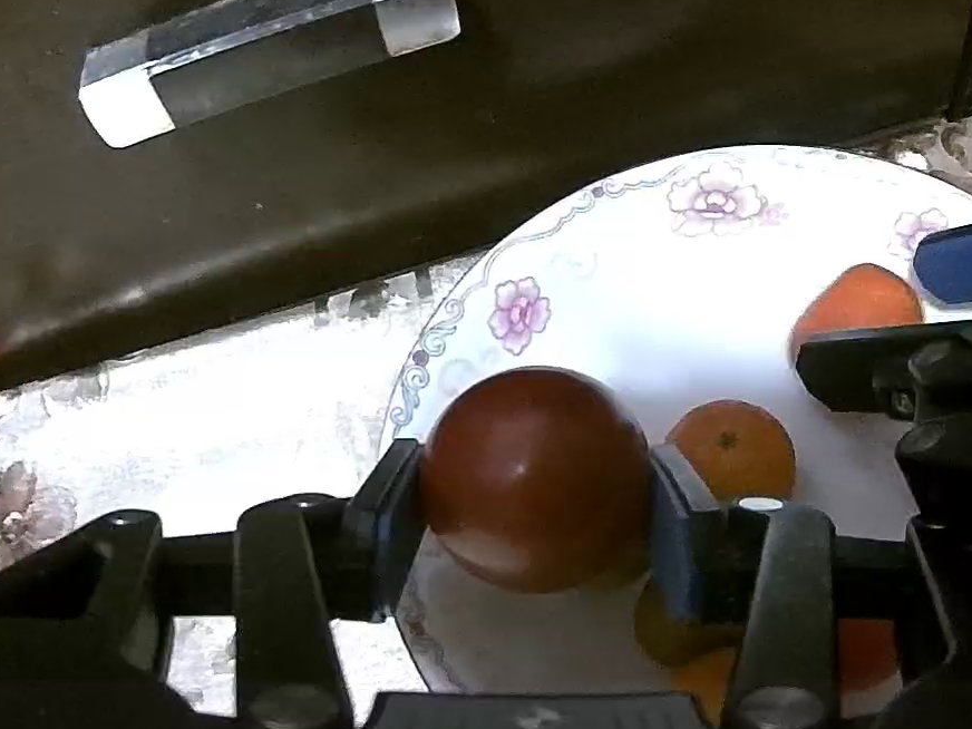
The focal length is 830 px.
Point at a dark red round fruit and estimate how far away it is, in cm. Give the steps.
Pixel: (537, 473)
Edges: (420, 479), (650, 479)
Span in pixels = 650 - 420 = 230 px
Physical span ≈ 3.7 cm
Depth = focal length × physical span / span in pixels = 830 × 3.7 / 230 = 13.4 cm
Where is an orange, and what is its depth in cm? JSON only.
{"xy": [736, 443], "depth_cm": 17.0}
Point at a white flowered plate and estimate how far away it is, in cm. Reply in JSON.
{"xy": [668, 282], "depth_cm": 22.0}
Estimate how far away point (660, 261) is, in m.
0.221
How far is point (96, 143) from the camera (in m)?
0.191
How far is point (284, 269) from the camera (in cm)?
24.1
